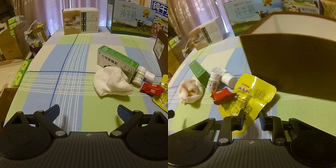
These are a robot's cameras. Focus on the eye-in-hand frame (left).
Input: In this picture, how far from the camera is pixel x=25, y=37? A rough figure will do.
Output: 76 centimeters
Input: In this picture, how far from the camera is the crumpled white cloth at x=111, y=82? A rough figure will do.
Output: 18 centimeters
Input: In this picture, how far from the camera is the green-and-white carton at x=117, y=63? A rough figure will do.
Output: 23 centimeters
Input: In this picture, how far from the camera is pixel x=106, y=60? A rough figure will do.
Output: 25 centimeters
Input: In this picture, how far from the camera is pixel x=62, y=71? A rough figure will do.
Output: 27 centimeters
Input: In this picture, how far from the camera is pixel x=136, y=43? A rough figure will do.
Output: 40 centimeters
